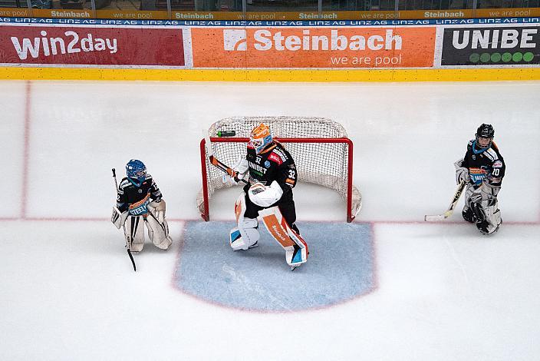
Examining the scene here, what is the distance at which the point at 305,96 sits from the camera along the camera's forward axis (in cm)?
1024

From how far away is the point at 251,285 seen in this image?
19.4 feet

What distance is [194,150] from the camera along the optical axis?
8555 mm

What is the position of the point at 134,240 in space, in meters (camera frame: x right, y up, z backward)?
(-1.28, -0.56, -6.33)

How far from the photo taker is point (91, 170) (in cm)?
812

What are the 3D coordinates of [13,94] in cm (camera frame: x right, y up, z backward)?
(-401, 134, -1045)

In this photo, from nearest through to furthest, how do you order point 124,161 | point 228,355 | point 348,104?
point 228,355
point 124,161
point 348,104

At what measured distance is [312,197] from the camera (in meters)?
7.37

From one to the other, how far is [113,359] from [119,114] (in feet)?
17.2

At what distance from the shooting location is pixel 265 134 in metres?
5.70

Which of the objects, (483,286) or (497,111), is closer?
(483,286)

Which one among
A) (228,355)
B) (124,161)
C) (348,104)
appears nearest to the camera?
(228,355)

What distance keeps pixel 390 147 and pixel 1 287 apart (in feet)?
16.2

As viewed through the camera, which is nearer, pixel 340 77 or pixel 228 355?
pixel 228 355

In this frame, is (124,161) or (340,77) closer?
(124,161)

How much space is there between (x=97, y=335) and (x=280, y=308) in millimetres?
1495

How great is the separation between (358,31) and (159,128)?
3.53 metres

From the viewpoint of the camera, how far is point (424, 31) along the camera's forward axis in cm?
1038

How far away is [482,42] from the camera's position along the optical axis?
407 inches

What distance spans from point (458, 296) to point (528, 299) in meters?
0.57

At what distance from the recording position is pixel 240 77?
10.8 m

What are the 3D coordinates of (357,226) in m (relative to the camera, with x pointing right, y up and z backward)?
(0.90, -0.47, -6.82)

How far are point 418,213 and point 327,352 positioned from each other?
2.42 metres
